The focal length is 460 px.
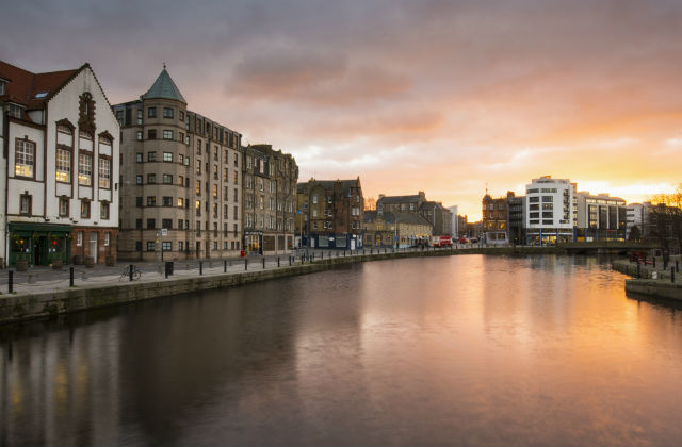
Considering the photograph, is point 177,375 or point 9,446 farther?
point 177,375

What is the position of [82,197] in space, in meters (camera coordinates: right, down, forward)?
(-24.74, -2.50, 43.91)

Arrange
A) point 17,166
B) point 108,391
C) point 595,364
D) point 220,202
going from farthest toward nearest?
point 220,202, point 17,166, point 595,364, point 108,391

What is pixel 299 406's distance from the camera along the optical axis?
39.5ft

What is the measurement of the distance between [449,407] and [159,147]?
52.8m

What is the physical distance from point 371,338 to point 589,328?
11.8 m

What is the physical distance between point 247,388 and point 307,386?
5.73ft

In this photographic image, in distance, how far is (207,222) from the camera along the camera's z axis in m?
64.2

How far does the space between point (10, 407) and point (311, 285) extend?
30648 mm

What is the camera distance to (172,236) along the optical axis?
184ft

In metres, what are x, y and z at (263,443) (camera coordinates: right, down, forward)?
(-1.66, 4.73, 9.86)

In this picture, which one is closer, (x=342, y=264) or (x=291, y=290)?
(x=291, y=290)

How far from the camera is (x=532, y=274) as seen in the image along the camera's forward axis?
58.9m

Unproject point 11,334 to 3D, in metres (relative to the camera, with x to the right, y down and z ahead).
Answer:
(-14.00, 4.73, 19.47)

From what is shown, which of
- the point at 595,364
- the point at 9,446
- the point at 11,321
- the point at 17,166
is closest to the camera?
the point at 9,446

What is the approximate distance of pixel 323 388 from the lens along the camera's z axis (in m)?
13.5

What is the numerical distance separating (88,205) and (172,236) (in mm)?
12398

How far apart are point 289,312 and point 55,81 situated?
34102 mm

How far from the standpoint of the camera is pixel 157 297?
100ft

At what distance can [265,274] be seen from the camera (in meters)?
45.4

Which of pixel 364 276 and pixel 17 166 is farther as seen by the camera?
pixel 364 276

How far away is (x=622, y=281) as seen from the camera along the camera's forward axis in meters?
48.8

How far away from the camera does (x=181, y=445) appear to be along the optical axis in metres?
9.80
